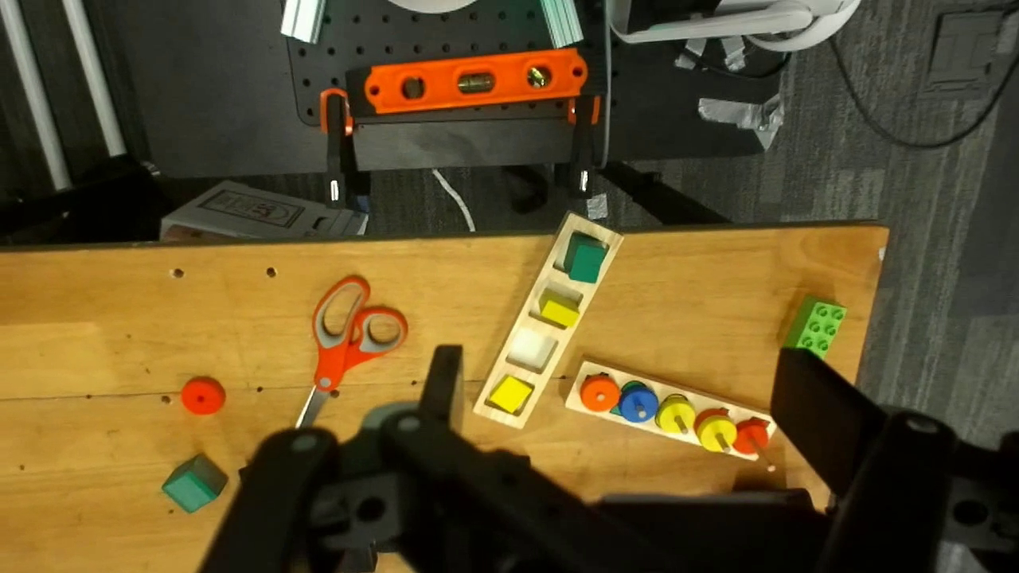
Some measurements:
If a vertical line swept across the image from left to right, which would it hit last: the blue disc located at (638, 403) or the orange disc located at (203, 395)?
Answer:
The blue disc
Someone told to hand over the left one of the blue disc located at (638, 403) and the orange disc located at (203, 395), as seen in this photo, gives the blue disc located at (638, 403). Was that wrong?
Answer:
Yes
